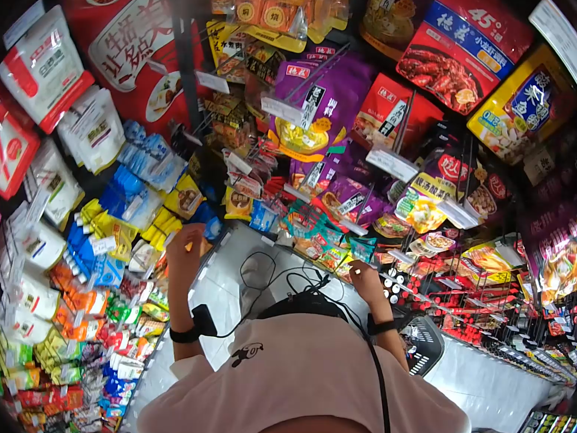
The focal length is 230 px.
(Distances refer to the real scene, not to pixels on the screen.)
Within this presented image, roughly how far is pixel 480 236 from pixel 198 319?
815mm

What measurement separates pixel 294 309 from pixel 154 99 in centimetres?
100.3

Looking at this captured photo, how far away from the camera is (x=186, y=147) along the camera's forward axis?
50.79 inches

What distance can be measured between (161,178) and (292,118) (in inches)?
23.01

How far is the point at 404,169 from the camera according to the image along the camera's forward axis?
321mm

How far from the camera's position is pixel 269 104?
1.171ft

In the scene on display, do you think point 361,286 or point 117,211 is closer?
point 361,286

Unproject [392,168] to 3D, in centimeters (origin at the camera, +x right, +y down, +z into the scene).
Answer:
(16.7, -7.8, 33.7)

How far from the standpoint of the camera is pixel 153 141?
0.625 metres

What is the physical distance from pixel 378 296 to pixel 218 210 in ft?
3.540

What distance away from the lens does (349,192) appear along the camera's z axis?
742 mm

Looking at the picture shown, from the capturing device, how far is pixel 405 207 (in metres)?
0.556

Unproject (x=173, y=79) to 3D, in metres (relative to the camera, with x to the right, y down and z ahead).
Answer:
(-0.529, -0.626, 0.809)

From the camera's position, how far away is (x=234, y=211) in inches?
51.98

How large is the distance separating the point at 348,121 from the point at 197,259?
0.481 meters

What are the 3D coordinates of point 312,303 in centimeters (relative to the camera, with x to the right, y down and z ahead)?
(6.5, 23.6, 58.6)

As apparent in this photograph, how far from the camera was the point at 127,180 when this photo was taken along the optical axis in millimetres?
616

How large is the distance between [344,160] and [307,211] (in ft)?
1.035

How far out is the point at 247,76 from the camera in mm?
597
